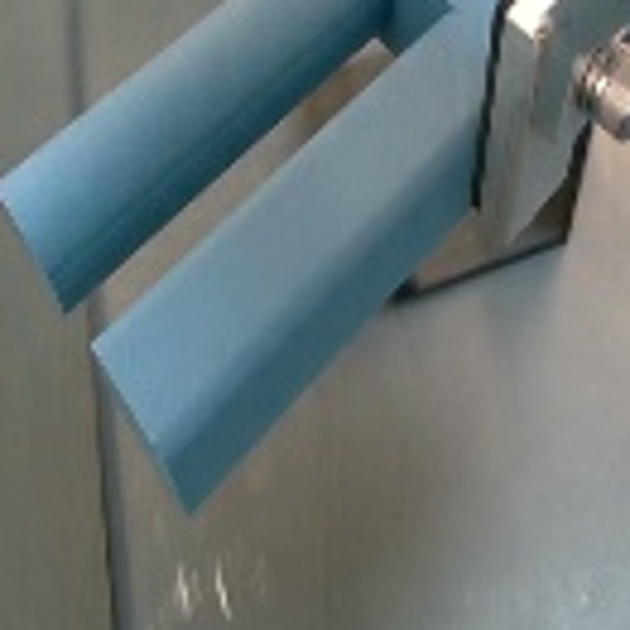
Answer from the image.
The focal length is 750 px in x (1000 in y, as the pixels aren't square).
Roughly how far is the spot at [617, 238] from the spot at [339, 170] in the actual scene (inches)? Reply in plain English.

About 10.5 inches, straight-line.

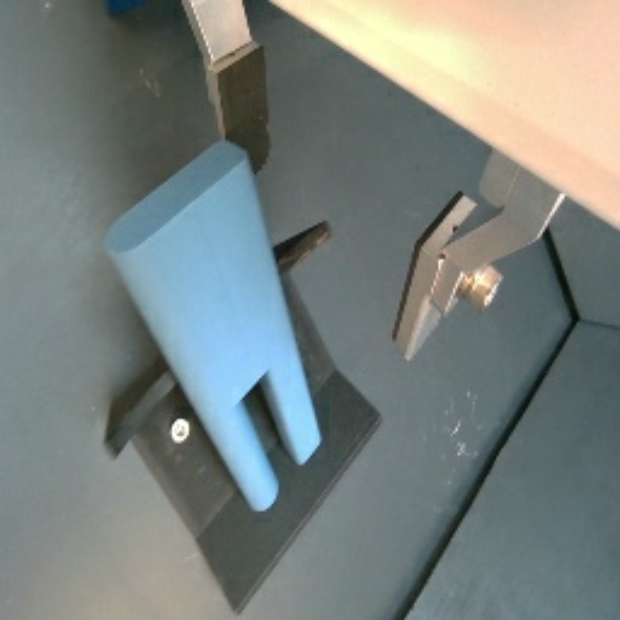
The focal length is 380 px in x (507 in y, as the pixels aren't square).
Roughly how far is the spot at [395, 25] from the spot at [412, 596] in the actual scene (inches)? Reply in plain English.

About 12.3 inches, straight-line.

